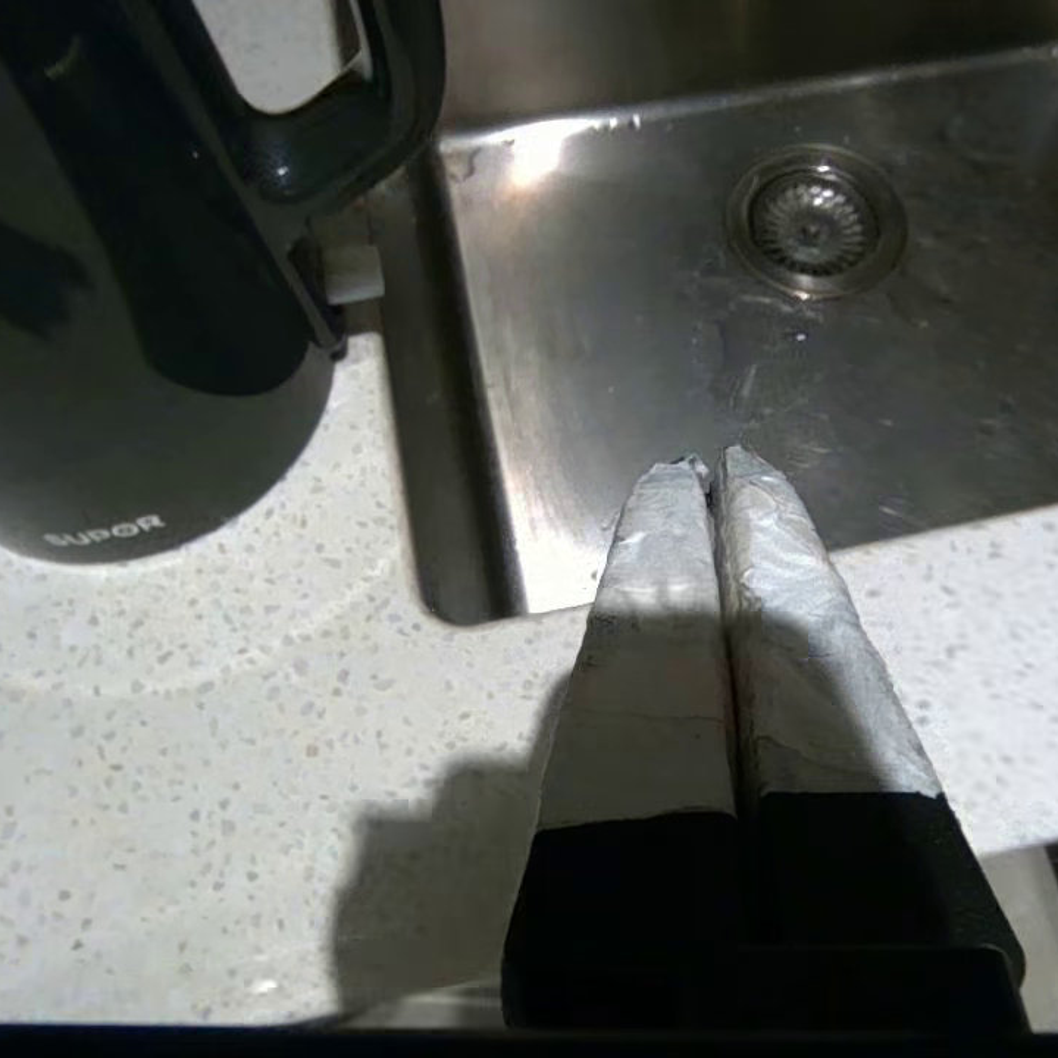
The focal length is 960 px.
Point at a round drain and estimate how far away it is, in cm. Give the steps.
Position in the image: (813, 215)
Edge pixels: (726, 221), (902, 221)
Size in pixels = 902 - 726 = 176 px
Actual size ≈ 11.3 cm
Depth = focal length · actual size / size in pixels = 960 · 11.3 / 176 = 61.6 cm
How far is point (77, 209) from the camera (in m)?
0.202
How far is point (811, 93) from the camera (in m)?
0.635
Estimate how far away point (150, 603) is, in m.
0.305
